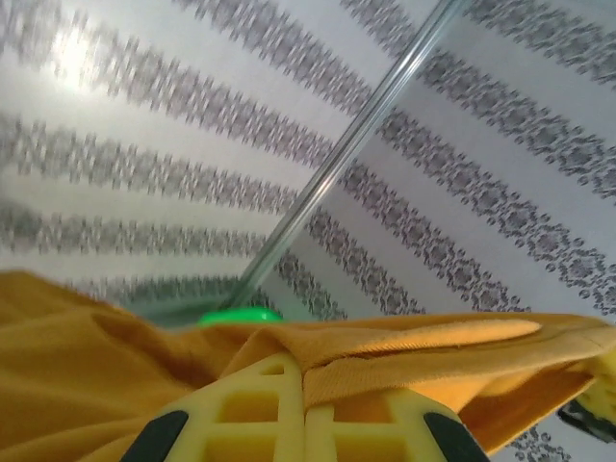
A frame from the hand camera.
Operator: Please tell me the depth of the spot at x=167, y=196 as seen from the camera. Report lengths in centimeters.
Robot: ~64.0 cm
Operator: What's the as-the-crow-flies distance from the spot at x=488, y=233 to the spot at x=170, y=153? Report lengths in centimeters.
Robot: ~55.7 cm
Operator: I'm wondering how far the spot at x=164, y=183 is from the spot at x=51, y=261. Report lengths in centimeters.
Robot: ~20.9 cm
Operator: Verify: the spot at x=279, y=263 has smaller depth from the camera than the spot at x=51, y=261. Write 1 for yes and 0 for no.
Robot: 0
